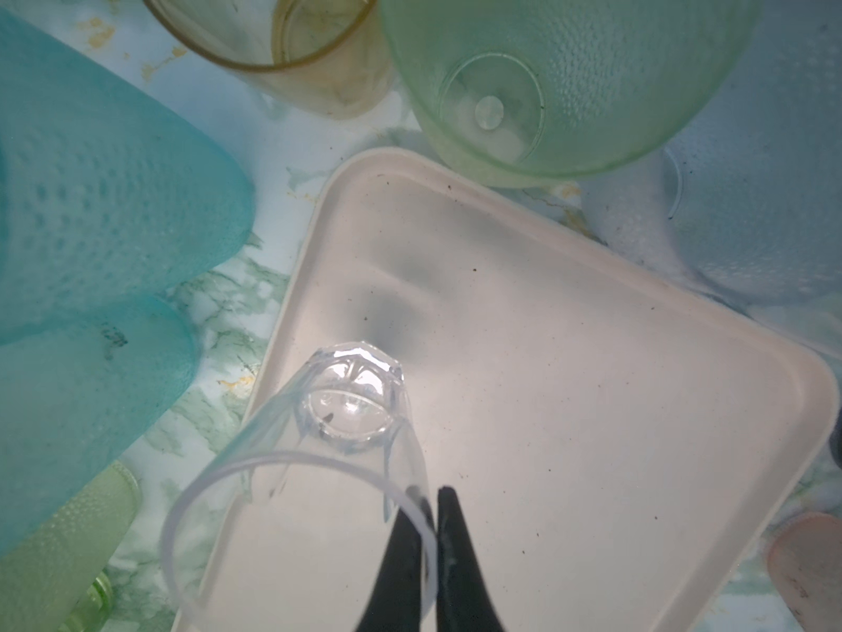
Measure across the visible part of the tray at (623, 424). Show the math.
Real span: about 27.1 cm
Edges: (285, 302), (754, 538)
Apparent span = sqrt((754 - 285)^2 + (538 - 302)^2) = 525 px
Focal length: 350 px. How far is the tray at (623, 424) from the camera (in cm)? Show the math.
Distance = focal length * real span / apparent span = 350 * 27.1 / 525 = 18.1 cm
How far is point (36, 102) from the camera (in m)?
0.070
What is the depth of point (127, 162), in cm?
9.0
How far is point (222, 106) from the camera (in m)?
0.167
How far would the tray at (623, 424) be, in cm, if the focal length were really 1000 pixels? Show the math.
Distance = focal length * real span / apparent span = 1000 * 27.1 / 525 = 51.6 cm
